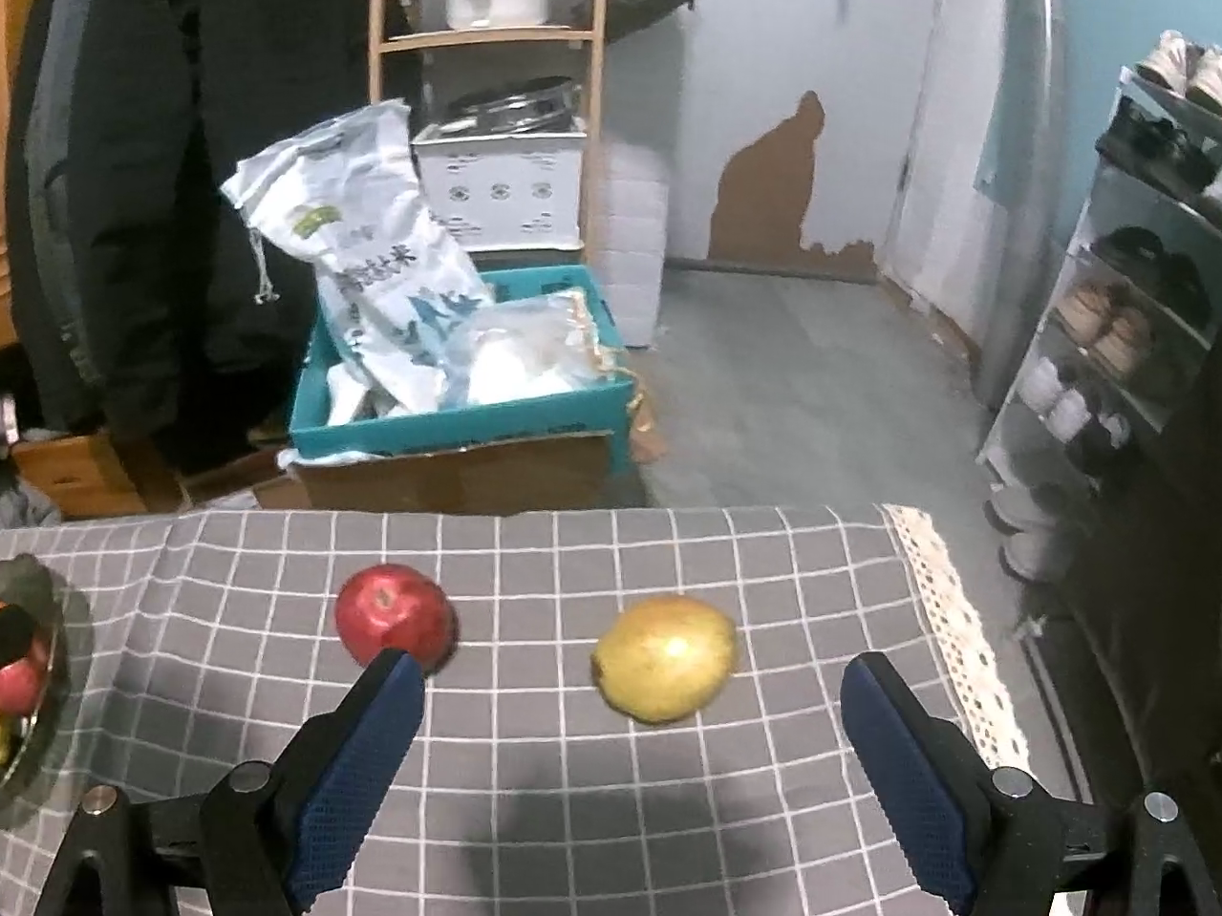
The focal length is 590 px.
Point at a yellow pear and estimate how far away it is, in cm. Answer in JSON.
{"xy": [667, 659], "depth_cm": 30.1}
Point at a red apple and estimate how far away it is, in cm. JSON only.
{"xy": [394, 614], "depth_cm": 30.6}
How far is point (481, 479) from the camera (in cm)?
60.2
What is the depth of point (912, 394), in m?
1.276
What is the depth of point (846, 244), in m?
1.628
